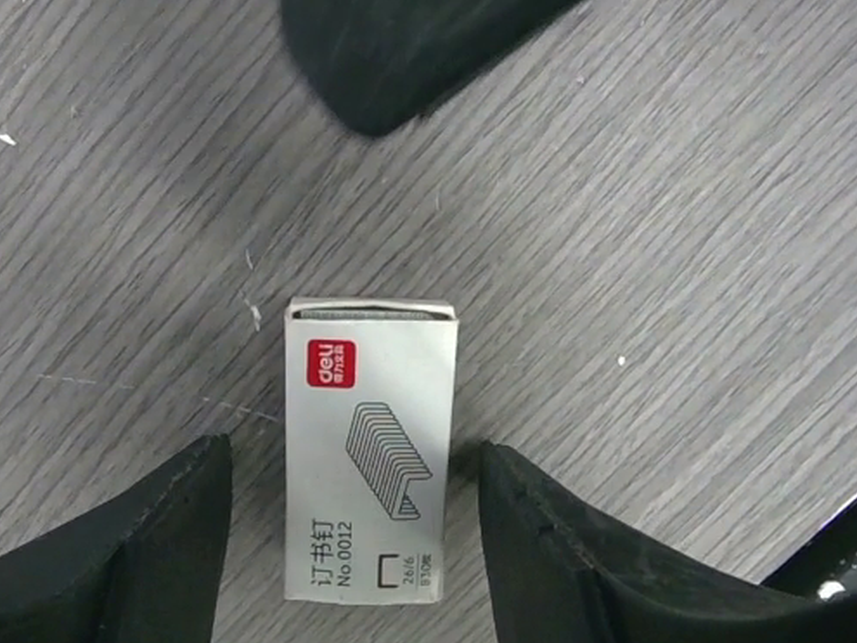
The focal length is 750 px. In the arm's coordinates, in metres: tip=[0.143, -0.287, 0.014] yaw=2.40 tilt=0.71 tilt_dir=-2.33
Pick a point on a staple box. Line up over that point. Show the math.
Staple box: at (367, 349)
Spot straight below the gripper: (352, 461)
Error right in the picture: about 0.003 m
Error up in the picture: about 0.025 m
Picture right, in the arm's axes = (cos(yaw), sin(yaw)) = (cos(2.40), sin(2.40)) = (-0.737, 0.675)
Picture up, in the arm's axes = (-sin(yaw), cos(yaw)) = (-0.675, -0.737)
Move = error right * picture right + error up * picture up = 0.003 * (-0.737, 0.675) + 0.025 * (-0.675, -0.737) = (-0.019, -0.016) m
Target = tip + move = (0.143, -0.287) + (-0.019, -0.016) = (0.124, -0.303) m
Distance to move = sqrt((-0.019)^2 + (-0.016)^2) = 0.025 m
Lined up to begin with (within 0.02 m)? 0.025 >= 0.02, so no
